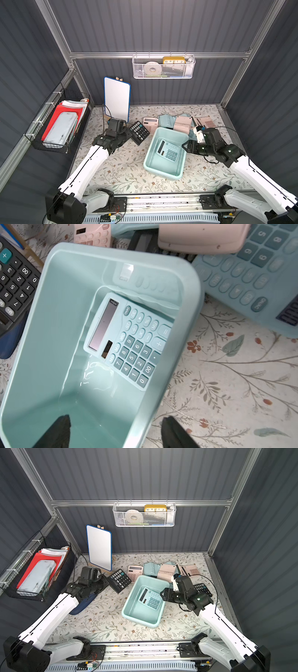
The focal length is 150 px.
Say whether the teal calculator located at (x=129, y=340) is located less than 11 cm from the camera that shot this. Write 1 for yes and 0 for no. 0
Can you tell how far the surface at (x=188, y=309) is from the camera? No need to be exact. 13 cm
Depth reading at the surface at (x=254, y=257)? No need to be exact. 22 cm
I need the actual distance from the teal calculator located at (x=129, y=340) to the surface at (x=78, y=269), not the on-screen one. No need to be exact. 14 cm
